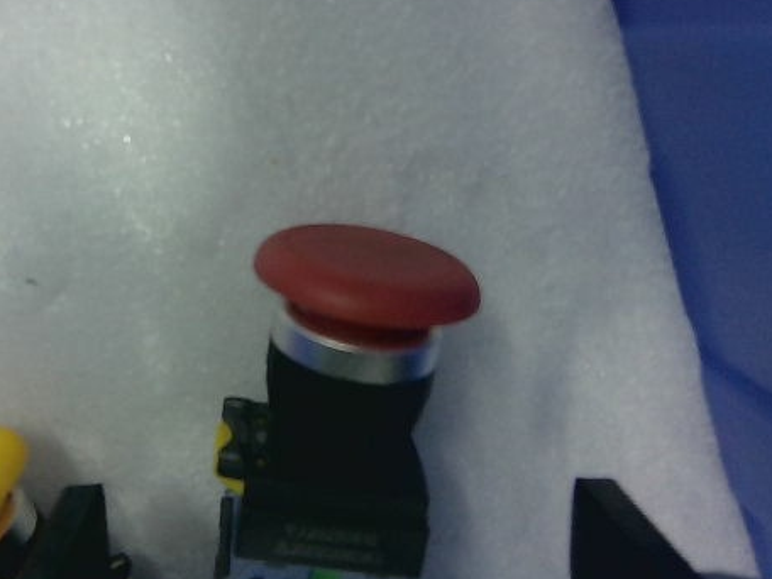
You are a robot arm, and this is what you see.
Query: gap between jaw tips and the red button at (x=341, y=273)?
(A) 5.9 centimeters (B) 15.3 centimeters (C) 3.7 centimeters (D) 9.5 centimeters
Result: A
